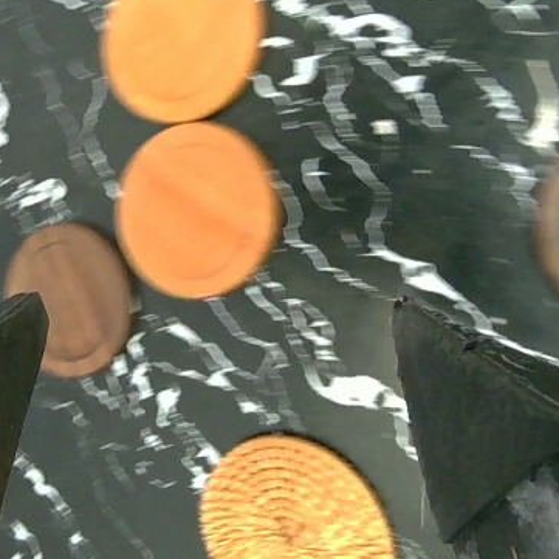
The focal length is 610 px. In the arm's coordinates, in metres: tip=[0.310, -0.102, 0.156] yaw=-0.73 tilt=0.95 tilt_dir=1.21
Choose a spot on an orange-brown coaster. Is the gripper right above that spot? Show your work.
Orange-brown coaster: at (183, 33)
Going straight down, the gripper lands at: (359, 276)
Error right in the picture ≈ -0.089 m
Error up in the picture ≈ 0.120 m
Picture right, in the arm's axes = (cos(yaw), sin(yaw)) = (cos(-0.73), sin(-0.73)) = (0.745, -0.667)
Picture up, in the arm's axes = (-sin(yaw), cos(yaw)) = (0.667, 0.745)
Move = error right × picture right + error up × picture up = -0.089 × (0.745, -0.667) + 0.120 × (0.667, 0.745) = (0.014, 0.149) m
New position = tip + move = (0.310, -0.102) + (0.014, 0.149) = (0.324, 0.047) m
Distance to move = √(0.014² + 0.149²) = 0.150 m
Lined up (within 0.02 m)? 0.150 ≥ 0.02, so no
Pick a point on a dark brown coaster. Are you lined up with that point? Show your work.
Dark brown coaster: at (67, 262)
Going straight down, the gripper lands at: (359, 276)
Error right in the picture ≈ -0.167 m
Error up in the picture ≈ 0.001 m
Picture right, in the arm's axes = (cos(yaw), sin(yaw)) = (cos(-0.73), sin(-0.73)) = (0.745, -0.667)
Picture up, in the arm's axes = (-sin(yaw), cos(yaw)) = (0.667, 0.745)
Move = error right × picture right + error up × picture up = -0.167 × (0.745, -0.667) + 0.001 × (0.667, 0.745) = (-0.124, 0.112) m
New position = tip + move = (0.310, -0.102) + (-0.124, 0.112) = (0.186, 0.010) m
Distance to move = √((-0.124)² + 0.112²) = 0.167 m
Lined up (within 0.02 m)? 0.167 ≥ 0.02, so no
